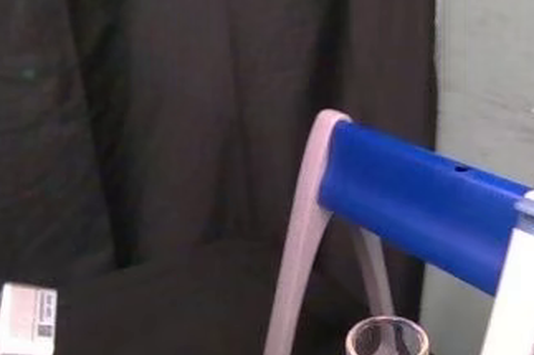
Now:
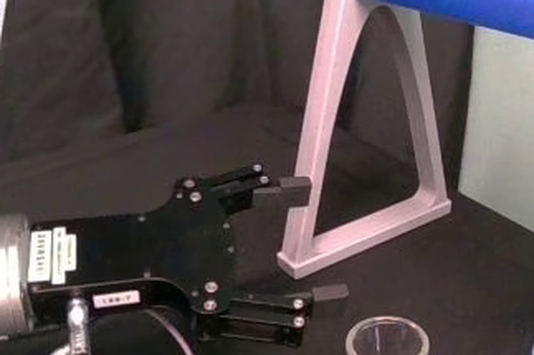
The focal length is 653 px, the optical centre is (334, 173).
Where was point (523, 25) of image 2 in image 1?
[446, 261]
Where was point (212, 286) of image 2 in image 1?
out of view
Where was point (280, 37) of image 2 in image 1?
[258, 179]
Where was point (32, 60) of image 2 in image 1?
[36, 211]
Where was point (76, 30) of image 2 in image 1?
[77, 184]
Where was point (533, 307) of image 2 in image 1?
out of view
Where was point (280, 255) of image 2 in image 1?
out of view
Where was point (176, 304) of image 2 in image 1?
out of view
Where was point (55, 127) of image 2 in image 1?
[53, 267]
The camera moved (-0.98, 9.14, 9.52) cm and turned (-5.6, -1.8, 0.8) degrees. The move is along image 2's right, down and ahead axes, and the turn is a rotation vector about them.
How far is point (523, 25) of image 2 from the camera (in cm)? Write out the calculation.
In image 1: (446, 261)
Lens distortion: small
With the camera's turn undone = (446, 261) rotated by (5.6, 1.8, -0.8) degrees = (467, 195)
Shift in y = 195 − 25 = 170 px
Pixels from centre = 195 − 173 = 22 px
Depth = (focal length × move down − pixels from centre × move ahead) ÷ shift = (653 × 9.14 − 22 × 9.52) ÷ 170 = (5968.42 − 209.44) ÷ 170 = 5758.98 ÷ 170 = 33.9 cm
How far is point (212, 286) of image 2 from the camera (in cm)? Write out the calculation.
In image 1: out of view, so can't triangulate
Depth ≈ 30.9 cm
